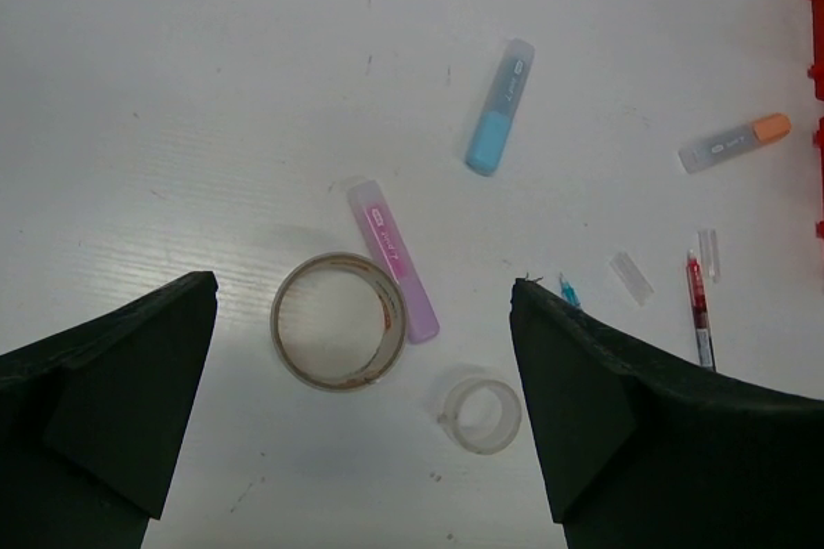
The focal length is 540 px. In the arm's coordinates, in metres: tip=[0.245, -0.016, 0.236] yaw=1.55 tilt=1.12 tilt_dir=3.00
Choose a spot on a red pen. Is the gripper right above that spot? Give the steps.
Red pen: pixel (696, 284)
Going straight down, the gripper lands at: (289, 325)
Gap right in the image ≈ 0.331 m
Gap up in the image ≈ 0.038 m
Image right, in the arm's axes = (cos(yaw), sin(yaw)) = (cos(1.55), sin(1.55)) = (0.021, 1.000)
Image up, in the arm's axes = (-sin(yaw), cos(yaw)) = (-1.000, 0.021)
Move = gap right × image right + gap up × image up = 0.331 × (0.021, 1.000) + 0.038 × (-1.000, 0.021) = (-0.031, 0.332) m
Target = tip + move = (0.245, -0.016) + (-0.031, 0.332) = (0.214, 0.316) m
Distance to move = √((-0.031)² + 0.332²) = 0.333 m
Lined up (within 0.02 m)? 0.333 ≥ 0.02, so no
